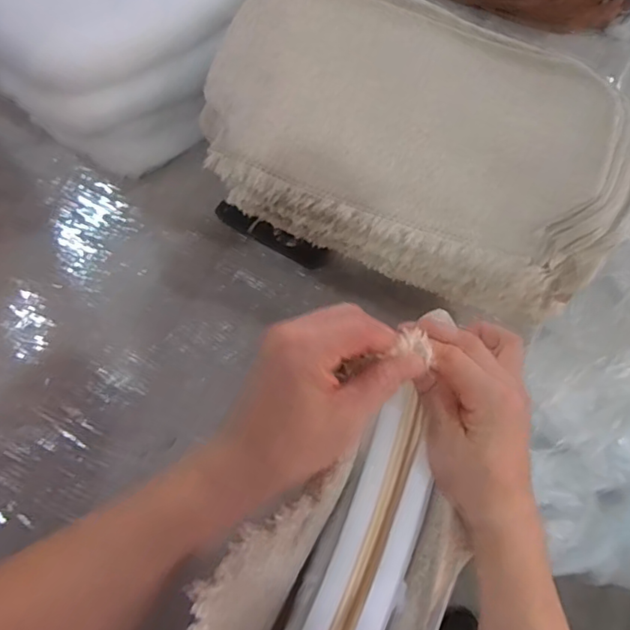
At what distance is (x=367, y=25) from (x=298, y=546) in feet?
1.806

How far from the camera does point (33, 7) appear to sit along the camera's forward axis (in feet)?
1.927

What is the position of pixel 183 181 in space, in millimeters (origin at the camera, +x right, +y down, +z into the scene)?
(-180, -196, 764)

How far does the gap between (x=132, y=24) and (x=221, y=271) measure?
0.318m

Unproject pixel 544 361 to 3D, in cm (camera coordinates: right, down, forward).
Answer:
(32.8, 6.2, 71.1)

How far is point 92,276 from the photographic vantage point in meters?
0.741

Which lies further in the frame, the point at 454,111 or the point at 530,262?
the point at 454,111

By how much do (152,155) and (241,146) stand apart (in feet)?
0.753

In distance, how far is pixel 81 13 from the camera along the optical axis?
0.600 metres

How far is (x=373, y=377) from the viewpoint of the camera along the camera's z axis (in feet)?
1.105

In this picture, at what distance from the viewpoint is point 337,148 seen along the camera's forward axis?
22.14 inches

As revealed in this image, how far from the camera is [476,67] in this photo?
0.567 m

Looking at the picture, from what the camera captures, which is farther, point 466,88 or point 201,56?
point 201,56

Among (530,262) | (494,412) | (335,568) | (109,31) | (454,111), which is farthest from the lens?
(109,31)

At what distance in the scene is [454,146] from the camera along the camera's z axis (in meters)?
0.546

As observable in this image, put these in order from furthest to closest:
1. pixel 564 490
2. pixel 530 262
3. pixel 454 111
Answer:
pixel 564 490, pixel 454 111, pixel 530 262

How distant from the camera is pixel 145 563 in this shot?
348mm

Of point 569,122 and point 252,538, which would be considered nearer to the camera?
point 252,538

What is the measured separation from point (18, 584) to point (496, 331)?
34.0 cm

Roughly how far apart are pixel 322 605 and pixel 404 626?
0.076 meters

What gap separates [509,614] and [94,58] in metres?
0.677

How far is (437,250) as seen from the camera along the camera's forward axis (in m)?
0.520

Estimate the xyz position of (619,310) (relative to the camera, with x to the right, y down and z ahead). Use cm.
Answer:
(40.3, -0.7, 63.9)
